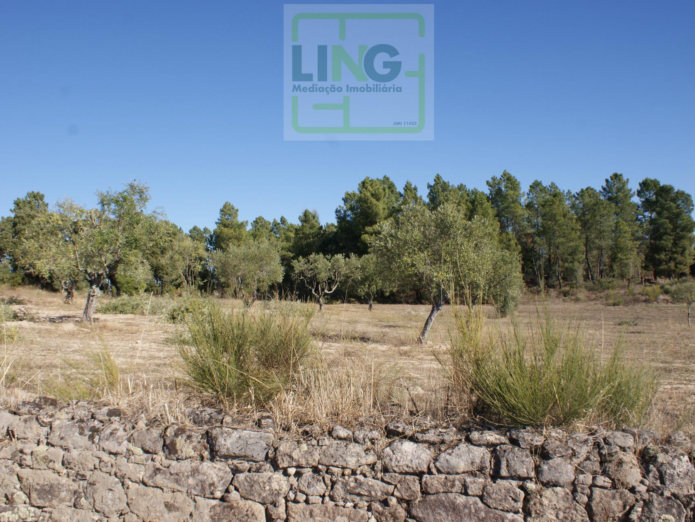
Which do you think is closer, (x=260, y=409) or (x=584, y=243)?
(x=260, y=409)

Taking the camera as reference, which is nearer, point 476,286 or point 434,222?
point 476,286

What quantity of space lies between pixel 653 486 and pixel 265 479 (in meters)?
2.80

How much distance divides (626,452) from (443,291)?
36.1 feet

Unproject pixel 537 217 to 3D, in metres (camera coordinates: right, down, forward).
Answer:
(22.14, -5.03, 50.44)

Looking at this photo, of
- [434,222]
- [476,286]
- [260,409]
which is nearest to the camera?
[260,409]

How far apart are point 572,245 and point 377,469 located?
48.0 m

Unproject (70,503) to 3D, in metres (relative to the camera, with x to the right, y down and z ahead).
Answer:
(-2.42, 2.12, 3.90)

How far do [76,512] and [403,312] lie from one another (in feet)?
85.9

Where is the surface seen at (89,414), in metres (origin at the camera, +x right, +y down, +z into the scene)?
(-2.39, 1.42, 4.13)

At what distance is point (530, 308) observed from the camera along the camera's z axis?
4.21 meters

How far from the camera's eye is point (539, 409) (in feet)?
10.9

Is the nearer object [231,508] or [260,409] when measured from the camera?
[231,508]

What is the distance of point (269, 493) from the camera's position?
344cm

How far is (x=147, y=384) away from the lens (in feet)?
15.6

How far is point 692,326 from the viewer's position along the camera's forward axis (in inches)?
860

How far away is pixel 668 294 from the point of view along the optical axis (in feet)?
123

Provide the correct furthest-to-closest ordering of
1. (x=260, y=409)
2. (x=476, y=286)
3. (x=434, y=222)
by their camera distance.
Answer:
(x=434, y=222)
(x=476, y=286)
(x=260, y=409)

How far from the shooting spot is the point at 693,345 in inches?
587

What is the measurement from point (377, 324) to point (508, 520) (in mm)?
18600

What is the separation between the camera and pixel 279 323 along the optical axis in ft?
16.2

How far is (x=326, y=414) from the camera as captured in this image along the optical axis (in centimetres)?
375

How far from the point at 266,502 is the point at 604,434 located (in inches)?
103
